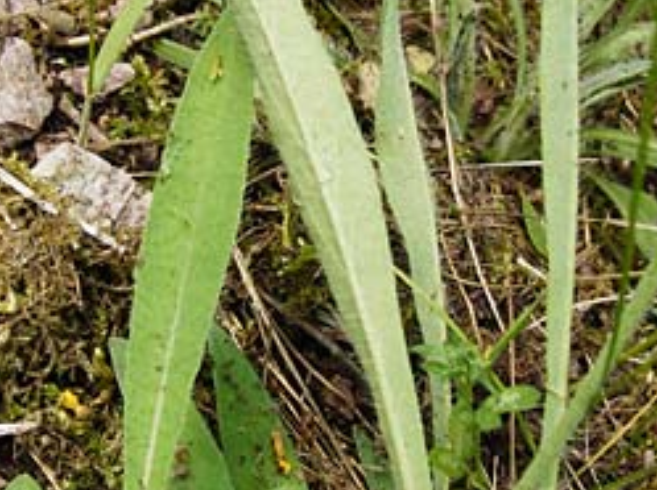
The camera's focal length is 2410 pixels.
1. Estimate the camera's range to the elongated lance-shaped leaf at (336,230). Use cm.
43 cm
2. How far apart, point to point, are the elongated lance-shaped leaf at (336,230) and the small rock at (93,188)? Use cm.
8 cm
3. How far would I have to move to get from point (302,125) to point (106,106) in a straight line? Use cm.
9 cm
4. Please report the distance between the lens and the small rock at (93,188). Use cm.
49 cm
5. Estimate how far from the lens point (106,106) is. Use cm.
51 cm
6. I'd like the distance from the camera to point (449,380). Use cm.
46 cm
